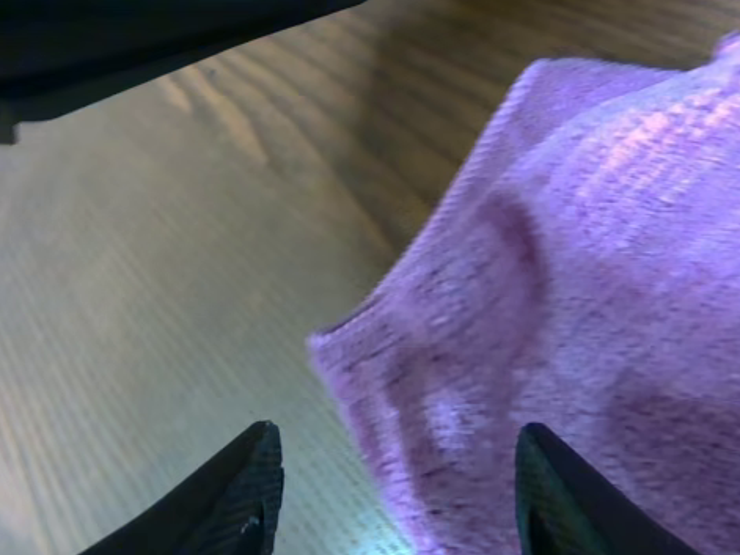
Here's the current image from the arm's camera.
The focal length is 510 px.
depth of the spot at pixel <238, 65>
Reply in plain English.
I'd estimate 24 cm.
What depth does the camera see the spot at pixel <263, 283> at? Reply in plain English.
That's 20 cm.
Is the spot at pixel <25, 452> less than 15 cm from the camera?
No.
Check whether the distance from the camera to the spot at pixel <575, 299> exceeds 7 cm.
Yes.
